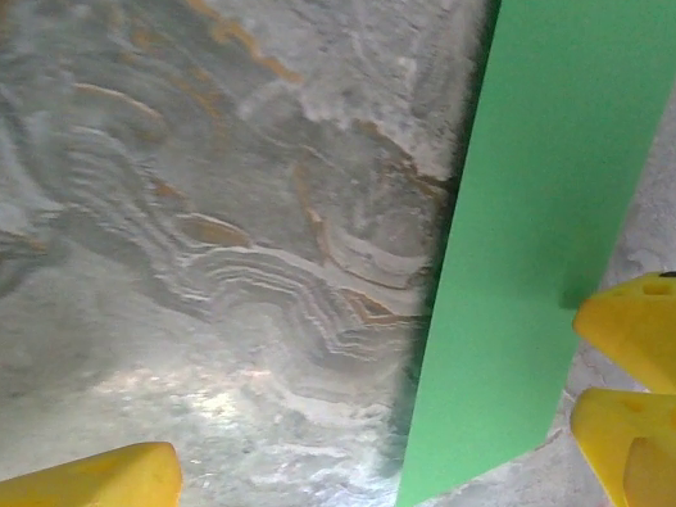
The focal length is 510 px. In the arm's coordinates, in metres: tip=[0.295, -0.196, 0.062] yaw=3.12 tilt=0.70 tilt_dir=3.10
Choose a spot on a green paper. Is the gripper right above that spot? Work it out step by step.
Green paper: pixel (589, 44)
Where the gripper would land: (273, 351)
Offset right in the picture: about 0.117 m
Offset up in the picture: about 0.069 m
Picture right, in the arm's axes = (cos(yaw), sin(yaw)) = (cos(3.12), sin(3.12)) = (-1.000, 0.022)
Picture up, in the arm's axes = (-sin(yaw), cos(yaw)) = (-0.022, -1.000)
Move = offset right * picture right + offset up * picture up = 0.117 * (-1.000, 0.022) + 0.069 * (-0.022, -1.000) = (-0.119, -0.066) m
Target = tip + move = (0.295, -0.196) + (-0.119, -0.066) = (0.176, -0.262) m
Length of the move = sqrt((-0.119)^2 + (-0.066)^2) = 0.136 m
Lined up (within 0.02 m)? 0.136 >= 0.02, so no
